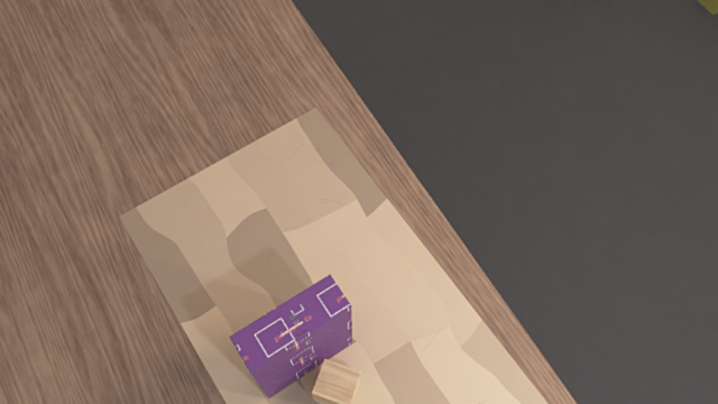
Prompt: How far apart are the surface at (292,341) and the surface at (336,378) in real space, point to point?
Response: 0.114 meters

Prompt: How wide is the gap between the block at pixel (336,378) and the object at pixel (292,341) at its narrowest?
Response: 0.005 meters

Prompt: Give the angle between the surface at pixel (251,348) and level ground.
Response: 0°

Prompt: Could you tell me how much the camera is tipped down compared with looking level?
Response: 64°

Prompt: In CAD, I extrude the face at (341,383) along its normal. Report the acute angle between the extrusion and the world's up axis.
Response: 0°

